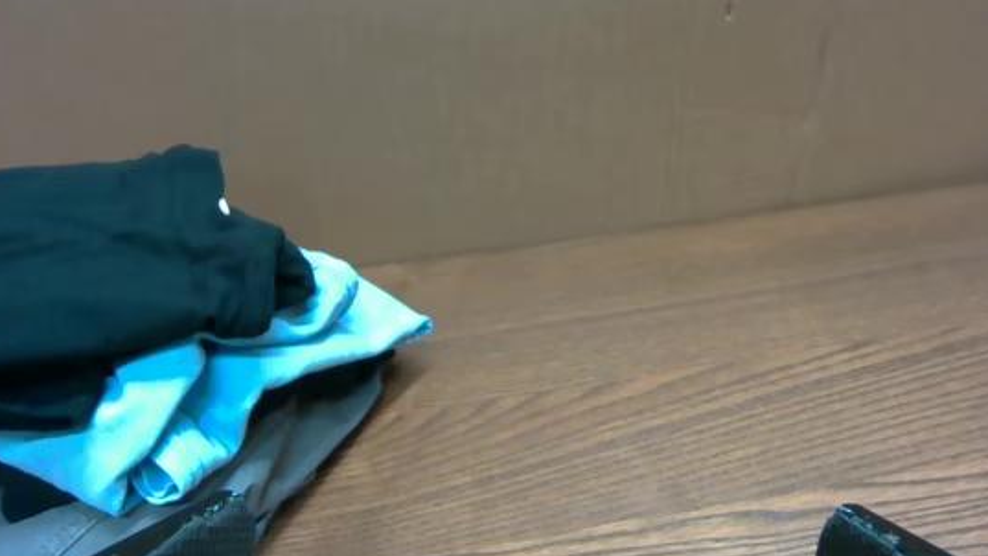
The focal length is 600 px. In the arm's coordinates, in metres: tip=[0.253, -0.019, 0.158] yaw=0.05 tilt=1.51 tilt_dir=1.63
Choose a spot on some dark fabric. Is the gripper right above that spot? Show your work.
Dark fabric: pixel (107, 266)
Spot straight below the gripper: below the picture
Gap right in the picture ≈ -0.203 m
Gap up in the picture ≈ 0.181 m
Picture right, in the arm's axes = (cos(yaw), sin(yaw)) = (cos(0.05), sin(0.05)) = (0.999, 0.050)
Picture up, in the arm's axes = (-sin(yaw), cos(yaw)) = (-0.050, 0.999)
Move = gap right * picture right + gap up * picture up = -0.203 * (0.999, 0.050) + 0.181 * (-0.050, 0.999) = (-0.212, 0.171) m
New position = tip + move = (0.253, -0.019) + (-0.212, 0.171) = (0.041, 0.152) m
Length of the move = sqrt((-0.212)^2 + 0.171^2) = 0.272 m
Lined up (within 0.02 m)? 0.272 >= 0.02, so no
